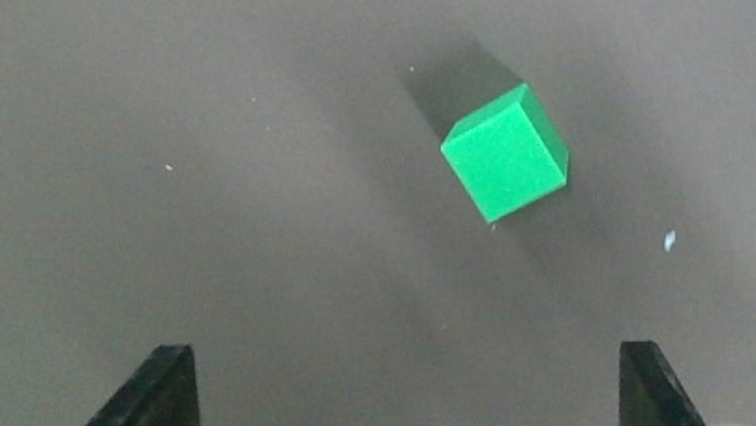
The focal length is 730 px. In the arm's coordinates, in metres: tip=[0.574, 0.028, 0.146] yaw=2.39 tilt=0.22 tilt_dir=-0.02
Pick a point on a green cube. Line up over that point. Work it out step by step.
Green cube: at (507, 151)
Spot straight below the gripper: (479, 211)
Offset right in the picture ≈ 0.011 m
Offset up in the picture ≈ 0.025 m
Picture right, in the arm's axes = (cos(yaw), sin(yaw)) = (cos(2.39), sin(2.39)) = (-0.731, 0.683)
Picture up, in the arm's axes = (-sin(yaw), cos(yaw)) = (-0.683, -0.731)
Move = offset right · picture right + offset up · picture up = 0.011 · (-0.731, 0.683) + 0.025 · (-0.683, -0.731) = (-0.025, -0.011) m
Goal = tip + move = (0.574, 0.028) + (-0.025, -0.011) = (0.549, 0.017) m
Length of the move = √((-0.025)² + (-0.011)²) = 0.027 m
Lined up before the move (within 0.02 m)? 0.027 ≥ 0.02, so no
